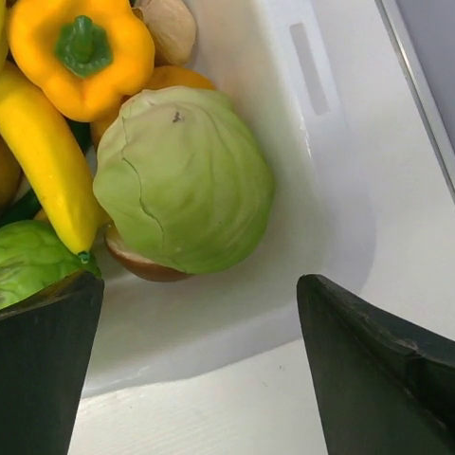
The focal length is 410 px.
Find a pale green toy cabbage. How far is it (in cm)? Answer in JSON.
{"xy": [183, 182], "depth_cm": 17.5}
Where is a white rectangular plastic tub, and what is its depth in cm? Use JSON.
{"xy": [298, 56], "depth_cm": 16.6}
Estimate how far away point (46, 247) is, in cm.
21.8
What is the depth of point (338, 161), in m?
0.172
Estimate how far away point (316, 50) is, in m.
0.166
